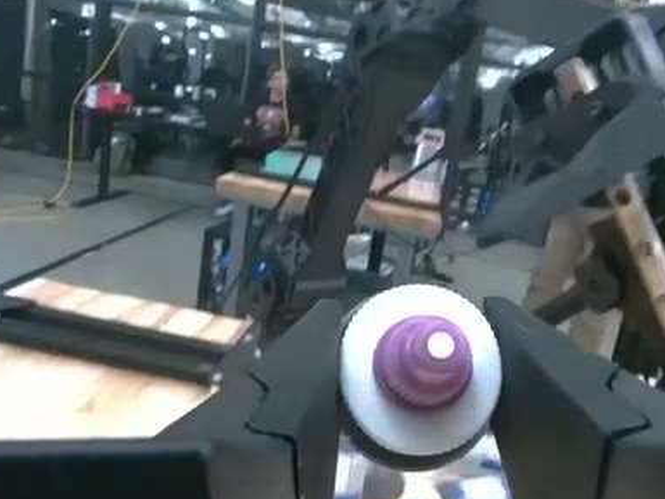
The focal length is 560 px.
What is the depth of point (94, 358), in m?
0.628
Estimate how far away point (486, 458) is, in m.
0.482
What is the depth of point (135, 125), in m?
4.705
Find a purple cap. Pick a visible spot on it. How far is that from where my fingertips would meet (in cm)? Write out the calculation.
Where the fingertips would meet: pixel (418, 324), depth ≈ 11.0 cm
Purple cap: pixel (422, 353), depth ≈ 8.3 cm
Forward = object depth − fingertip depth = 8.3 − 11.0 = -2.7 cm
Right of the fingertips ≈ -0.2 cm
Down from the fingertips ≈ 0.0 cm
Straight-line distance = √(forward² + right² + down²) = √((-2.7)² + (-0.2)² + 0.0²) = 2.7 cm
